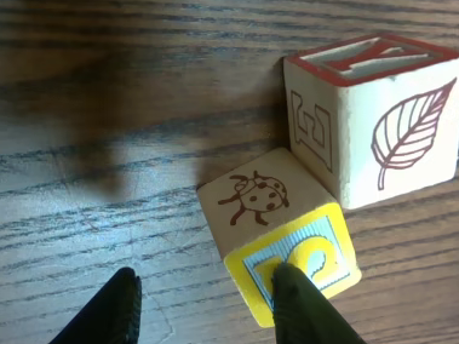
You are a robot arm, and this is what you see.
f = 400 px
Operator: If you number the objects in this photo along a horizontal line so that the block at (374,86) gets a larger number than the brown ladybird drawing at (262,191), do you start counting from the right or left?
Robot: Left
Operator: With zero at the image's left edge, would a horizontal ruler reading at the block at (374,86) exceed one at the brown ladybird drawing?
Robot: Yes
